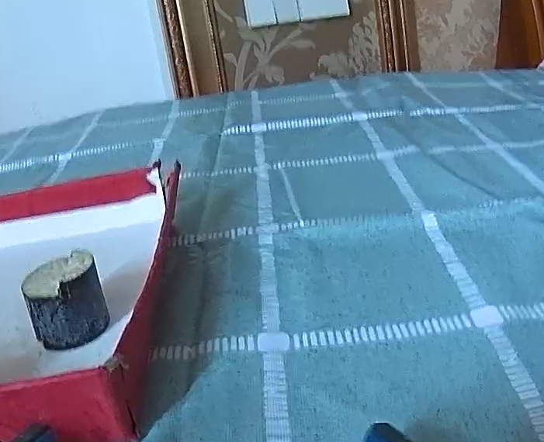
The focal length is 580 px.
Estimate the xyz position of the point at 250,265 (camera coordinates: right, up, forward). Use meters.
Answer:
(-0.011, -0.022, 0.292)

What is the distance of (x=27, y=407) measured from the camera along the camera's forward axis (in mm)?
171

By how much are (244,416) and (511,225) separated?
19.0 cm

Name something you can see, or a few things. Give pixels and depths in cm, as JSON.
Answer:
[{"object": "green checked cloth", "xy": [451, 319], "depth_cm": 23.3}]

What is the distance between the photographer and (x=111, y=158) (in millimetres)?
492

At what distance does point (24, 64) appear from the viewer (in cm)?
86.7

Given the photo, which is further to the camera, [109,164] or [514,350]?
[109,164]

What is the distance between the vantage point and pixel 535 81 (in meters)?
0.614

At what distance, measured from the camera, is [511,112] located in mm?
495

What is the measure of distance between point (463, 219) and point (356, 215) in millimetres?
62

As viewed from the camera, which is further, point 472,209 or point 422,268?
point 472,209

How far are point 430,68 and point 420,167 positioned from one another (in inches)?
29.45

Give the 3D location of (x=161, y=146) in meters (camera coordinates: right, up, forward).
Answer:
(-0.096, 0.067, 0.501)

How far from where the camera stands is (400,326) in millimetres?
234

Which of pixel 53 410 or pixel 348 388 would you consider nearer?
pixel 53 410

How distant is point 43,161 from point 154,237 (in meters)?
0.255

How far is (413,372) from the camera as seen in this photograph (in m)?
0.206

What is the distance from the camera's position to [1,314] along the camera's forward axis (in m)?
0.272
